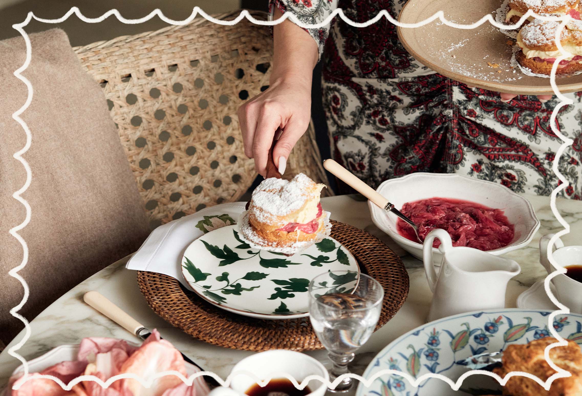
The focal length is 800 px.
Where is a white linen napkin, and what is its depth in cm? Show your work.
Position in the image: (180, 239)
Opposite edges: (127, 268), (245, 202)
Apparent size = √((245 - 127)² + (268 - 202)²) = 135 px
Real size ≈ 17.9 cm
Distance from the camera = focal length · real size / apparent size = 800 · 17.9 / 135 = 106.1 cm
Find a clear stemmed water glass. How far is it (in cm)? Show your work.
Position in the image: (343, 316)
Opposite edges: (338, 391), (347, 270)
Apparent size = √((347 - 338)² + (391 - 270)²) = 121 px
Real size ≈ 12.7 cm
Distance from the camera = focal length · real size / apparent size = 800 · 12.7 / 121 = 84.0 cm
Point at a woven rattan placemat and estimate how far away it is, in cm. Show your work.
Position in the image: (272, 330)
Opposite edges: (163, 318), (407, 274)
Apparent size = √((407 - 163)² + (318 - 274)²) = 248 px
Real size ≈ 29.4 cm
Distance from the camera = focal length · real size / apparent size = 800 · 29.4 / 248 = 94.8 cm
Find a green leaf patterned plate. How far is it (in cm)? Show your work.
Position in the image: (263, 274)
Opposite edges: (181, 270), (358, 279)
Apparent size = √((358 - 181)² + (279 - 270)²) = 177 px
Real size ≈ 22.4 cm
Distance from the camera = focal length · real size / apparent size = 800 · 22.4 / 177 = 101.2 cm
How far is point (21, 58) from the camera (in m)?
1.144
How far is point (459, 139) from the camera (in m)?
1.332
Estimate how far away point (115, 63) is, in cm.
135.4
